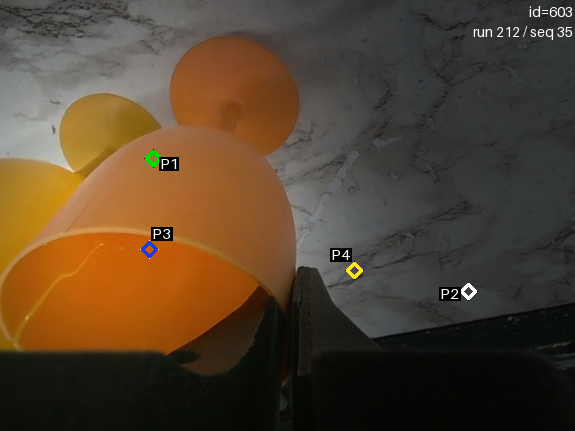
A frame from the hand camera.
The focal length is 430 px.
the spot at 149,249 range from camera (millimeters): 165
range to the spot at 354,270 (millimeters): 330
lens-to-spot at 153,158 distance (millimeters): 125
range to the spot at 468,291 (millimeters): 332
